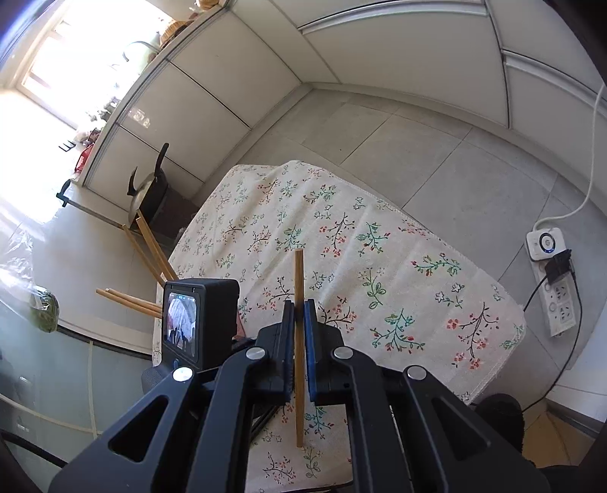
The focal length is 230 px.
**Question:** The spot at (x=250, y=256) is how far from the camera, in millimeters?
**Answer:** 389 millimeters

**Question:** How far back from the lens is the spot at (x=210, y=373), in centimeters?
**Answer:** 7.2 centimeters

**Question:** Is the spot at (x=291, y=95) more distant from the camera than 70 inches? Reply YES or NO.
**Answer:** NO

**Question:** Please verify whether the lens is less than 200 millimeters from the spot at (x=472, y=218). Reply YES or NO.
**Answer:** NO

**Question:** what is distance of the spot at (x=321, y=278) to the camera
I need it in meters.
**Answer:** 0.284 meters

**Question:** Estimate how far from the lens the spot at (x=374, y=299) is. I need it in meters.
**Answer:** 0.235 meters

